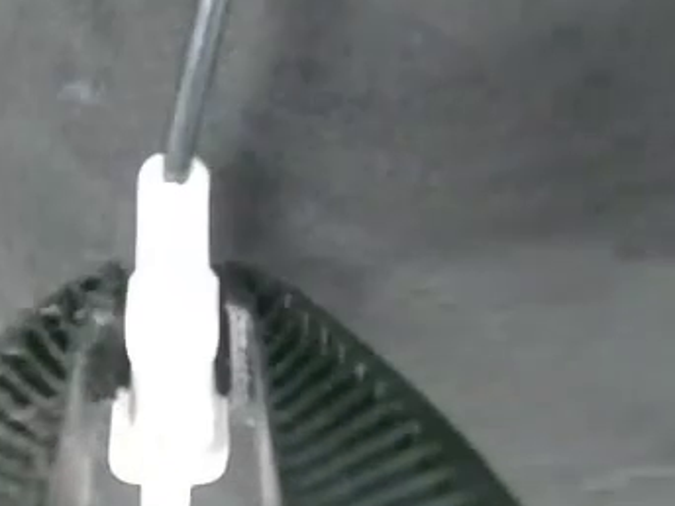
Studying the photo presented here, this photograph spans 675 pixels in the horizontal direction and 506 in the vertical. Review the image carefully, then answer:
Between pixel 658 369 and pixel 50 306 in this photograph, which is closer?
pixel 50 306

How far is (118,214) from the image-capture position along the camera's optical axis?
132 millimetres

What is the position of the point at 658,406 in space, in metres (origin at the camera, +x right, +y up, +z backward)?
(0.052, -0.025, -0.159)

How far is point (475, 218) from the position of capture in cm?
13.2

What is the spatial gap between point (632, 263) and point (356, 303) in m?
0.041

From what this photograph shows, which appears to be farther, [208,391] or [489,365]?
[489,365]

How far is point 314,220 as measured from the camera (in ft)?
0.434

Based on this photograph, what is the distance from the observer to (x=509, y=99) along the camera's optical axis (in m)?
0.118

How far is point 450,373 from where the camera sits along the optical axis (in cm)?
15.4

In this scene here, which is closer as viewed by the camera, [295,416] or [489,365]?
[295,416]

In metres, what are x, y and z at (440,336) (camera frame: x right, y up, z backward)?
(0.016, -0.013, -0.149)

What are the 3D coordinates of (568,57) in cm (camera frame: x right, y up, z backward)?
(2.9, 2.5, -11.4)

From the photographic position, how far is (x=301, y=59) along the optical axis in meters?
0.114

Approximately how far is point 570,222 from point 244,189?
4.7 centimetres

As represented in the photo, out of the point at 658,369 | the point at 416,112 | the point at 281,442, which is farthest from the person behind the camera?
the point at 658,369

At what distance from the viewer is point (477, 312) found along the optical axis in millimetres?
145

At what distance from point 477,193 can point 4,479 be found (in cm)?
7.4

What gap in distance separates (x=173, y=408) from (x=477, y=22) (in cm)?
6.4

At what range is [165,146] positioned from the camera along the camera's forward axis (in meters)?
0.113

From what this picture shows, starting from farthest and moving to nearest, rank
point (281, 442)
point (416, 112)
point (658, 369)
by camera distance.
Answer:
point (658, 369)
point (416, 112)
point (281, 442)

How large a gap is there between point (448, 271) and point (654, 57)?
0.043 meters

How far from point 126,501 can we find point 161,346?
0.250 ft

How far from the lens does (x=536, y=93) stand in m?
0.118
